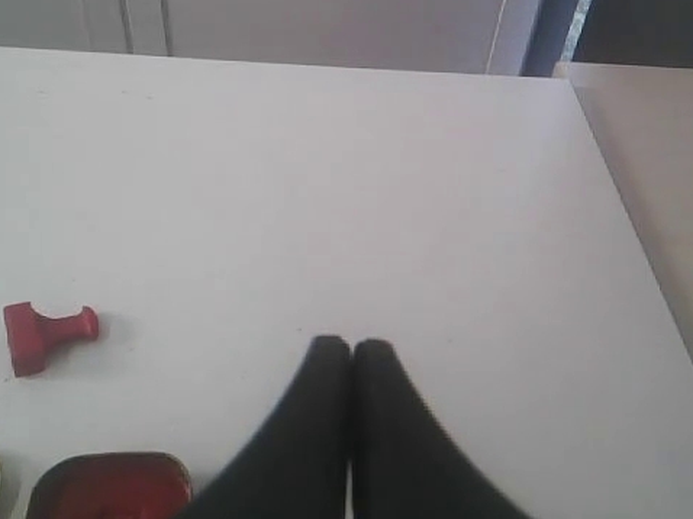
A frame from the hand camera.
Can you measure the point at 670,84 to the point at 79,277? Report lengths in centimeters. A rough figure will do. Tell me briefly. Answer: The Euclidean distance from the point at 670,84 to the point at 79,277 measures 61 cm.
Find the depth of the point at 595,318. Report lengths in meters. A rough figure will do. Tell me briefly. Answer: Measured from the camera, the point at 595,318 is 0.52 m away.
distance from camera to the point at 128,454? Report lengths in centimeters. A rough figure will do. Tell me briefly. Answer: From where the picture was taken, the point at 128,454 is about 41 cm away.
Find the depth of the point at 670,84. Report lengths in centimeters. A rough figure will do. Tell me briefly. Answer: Relative to the camera, the point at 670,84 sits at a depth of 74 cm.
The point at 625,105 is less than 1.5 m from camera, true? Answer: Yes.
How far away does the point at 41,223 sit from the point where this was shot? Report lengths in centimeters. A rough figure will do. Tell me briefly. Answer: The distance between the lens and the point at 41,223 is 56 cm.
